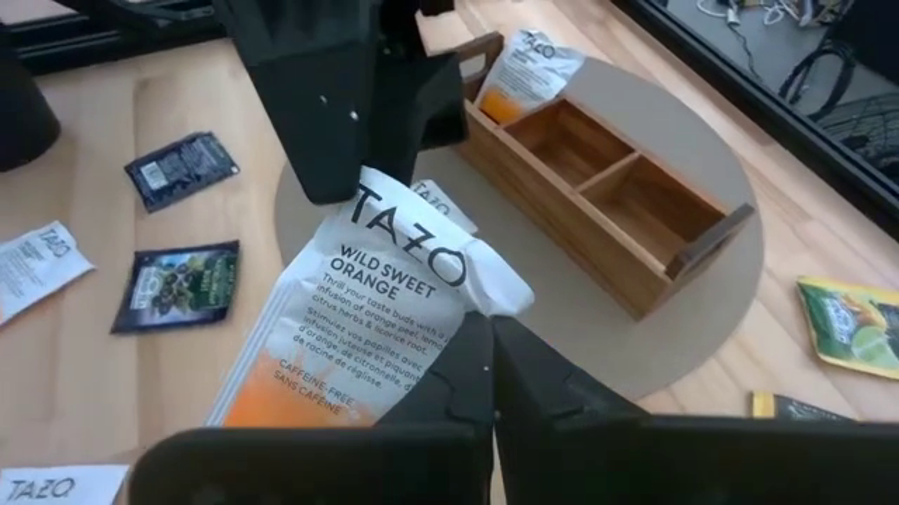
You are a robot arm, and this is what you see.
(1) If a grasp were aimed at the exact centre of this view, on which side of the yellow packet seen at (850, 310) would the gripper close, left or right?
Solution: left
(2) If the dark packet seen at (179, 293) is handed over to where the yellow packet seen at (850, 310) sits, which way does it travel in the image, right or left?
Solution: right
